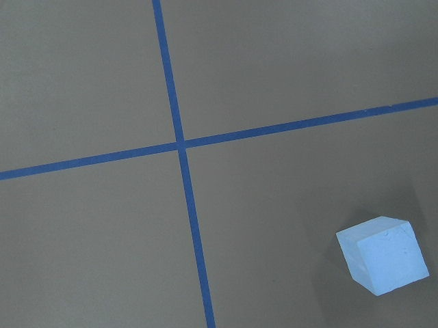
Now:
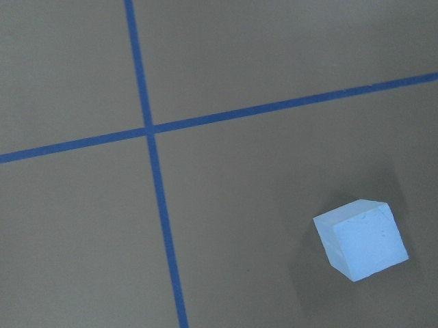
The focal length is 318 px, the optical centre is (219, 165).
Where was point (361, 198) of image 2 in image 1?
[382, 215]
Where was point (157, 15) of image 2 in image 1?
[190, 37]
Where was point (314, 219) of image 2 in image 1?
[337, 233]
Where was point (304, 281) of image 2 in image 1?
[326, 293]
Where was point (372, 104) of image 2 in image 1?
[394, 124]
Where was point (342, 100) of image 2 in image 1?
[364, 120]
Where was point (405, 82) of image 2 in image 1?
[425, 103]
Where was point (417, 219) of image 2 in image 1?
[437, 236]
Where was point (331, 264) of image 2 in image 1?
[353, 278]
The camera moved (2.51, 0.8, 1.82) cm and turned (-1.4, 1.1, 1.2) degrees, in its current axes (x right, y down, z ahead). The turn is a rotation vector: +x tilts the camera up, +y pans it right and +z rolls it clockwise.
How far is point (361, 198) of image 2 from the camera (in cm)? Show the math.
Same point in image 1: (382, 215)
Lens distortion: small
With the camera's turn undone = (382, 215) rotated by (1.4, -1.1, -1.2) degrees = (375, 203)
Disparity in x = 375 − 361 = 14 px
Pixels from centre = 375 − 219 = 156 px
Depth = (focal length × move right − pixels from centre × move ahead) ÷ disparity = (318 × 2.51 − 156 × 1.82) ÷ 14 = (798.18 − 283.92) ÷ 14 = 514.26 ÷ 14 = 36.7 cm
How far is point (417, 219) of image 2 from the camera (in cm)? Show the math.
Same point in image 1: (437, 236)
Lens distortion: small
With the camera's turn undone = (437, 236) rotated by (1.4, -1.1, -1.2) degrees = (428, 223)
Disparity in x = 428 − 417 = 11 px
Pixels from centre = 428 − 219 = 209 px
Depth = (focal length × move right − pixels from centre × move ahead) ÷ disparity = (318 × 2.51 − 209 × 1.82) ÷ 11 = (798.18 − 380.38) ÷ 11 = 417.8 ÷ 11 = 38.0 cm
